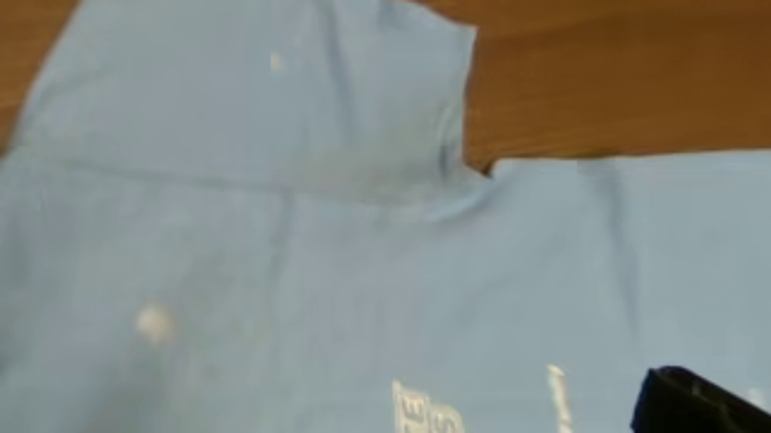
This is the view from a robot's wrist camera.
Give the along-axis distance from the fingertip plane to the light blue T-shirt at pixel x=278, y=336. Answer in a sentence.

Looking down the gripper's axis, the fingertips are behind the light blue T-shirt at pixel x=278, y=336 by 20.1 centimetres.

